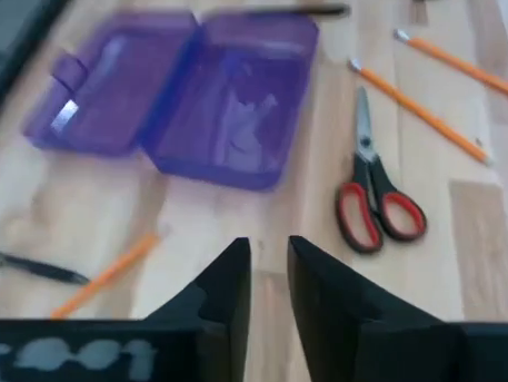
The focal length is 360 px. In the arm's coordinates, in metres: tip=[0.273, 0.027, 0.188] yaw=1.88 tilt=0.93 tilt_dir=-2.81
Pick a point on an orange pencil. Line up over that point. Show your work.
Orange pencil: at (412, 107)
Spot straight below the gripper: (260, 357)
Gap right in the image: about 0.169 m
Gap up in the image: about 0.239 m
Image right, in the arm's axes = (cos(yaw), sin(yaw)) = (cos(1.88), sin(1.88)) = (-0.304, 0.953)
Image up, in the arm's axes = (-sin(yaw), cos(yaw)) = (-0.953, -0.304)
Move = gap right * image right + gap up * image up = 0.169 * (-0.304, 0.953) + 0.239 * (-0.953, -0.304) = (-0.279, 0.088) m
Target = tip + move = (0.273, 0.027) + (-0.279, 0.088) = (-0.006, 0.115) m
Length of the move = sqrt((-0.279)^2 + 0.088^2) = 0.293 m
Lined up to begin with (within 0.02 m)? 0.293 >= 0.02, so no
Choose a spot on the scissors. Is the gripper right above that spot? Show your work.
Scissors: at (359, 188)
Spot straight below the gripper: (260, 357)
Gap right in the image: about 0.095 m
Gap up in the image: about 0.140 m
Image right, in the arm's axes = (cos(yaw), sin(yaw)) = (cos(1.88), sin(1.88)) = (-0.304, 0.953)
Image up, in the arm's axes = (-sin(yaw), cos(yaw)) = (-0.953, -0.304)
Move = gap right * image right + gap up * image up = 0.095 * (-0.304, 0.953) + 0.140 * (-0.953, -0.304) = (-0.162, 0.048) m
Target = tip + move = (0.273, 0.027) + (-0.162, 0.048) = (0.111, 0.075) m
Length of the move = sqrt((-0.162)^2 + 0.048^2) = 0.169 m
Lined up (within 0.02 m)? 0.169 >= 0.02, so no
